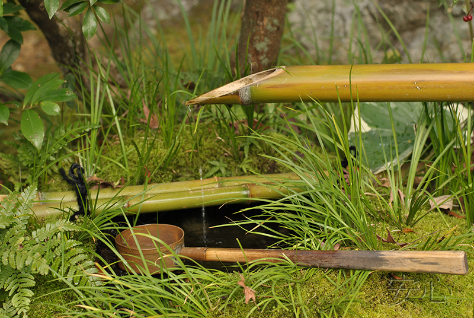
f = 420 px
<question>closer one? the wooden ladle handle at (344, 259) / the broad hosta leaf at (384, 133)</question>
<answer>The wooden ladle handle.</answer>
<question>Let me know the depth of the green bamboo pipe at (168, 194).</question>
<answer>619 mm.</answer>
<question>depth from camera for the black twine at (77, 188)</question>
<answer>582 mm.</answer>
<question>Relative to the camera, is the spot at pixel (45, 92) nearer than the spot at pixel (268, 54)? (Y/N)</question>
<answer>Y.</answer>
<question>The wooden ladle handle at (344, 259) from the green bamboo pipe at (168, 194), distance?</question>
<answer>269 mm.</answer>
<question>how far away is the spot at pixel (466, 83) from the camera in this shot</question>
<answer>522 mm.</answer>
